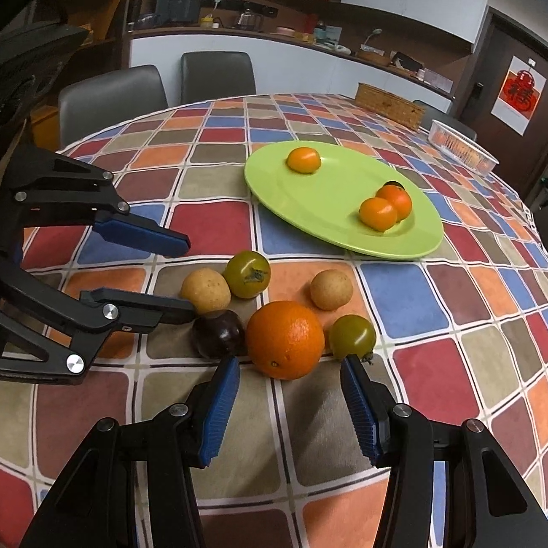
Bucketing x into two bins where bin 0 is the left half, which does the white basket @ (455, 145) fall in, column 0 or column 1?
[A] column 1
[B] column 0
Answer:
A
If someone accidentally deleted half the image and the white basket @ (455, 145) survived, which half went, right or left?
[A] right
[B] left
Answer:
B
